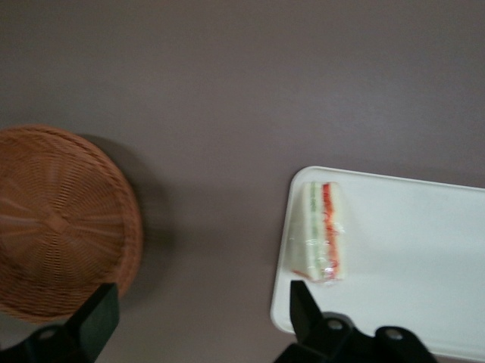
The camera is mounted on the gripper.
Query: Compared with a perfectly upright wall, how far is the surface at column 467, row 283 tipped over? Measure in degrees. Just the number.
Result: 90
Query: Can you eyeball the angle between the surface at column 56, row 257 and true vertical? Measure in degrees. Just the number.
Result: 89
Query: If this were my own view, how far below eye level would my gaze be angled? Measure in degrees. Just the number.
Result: 83
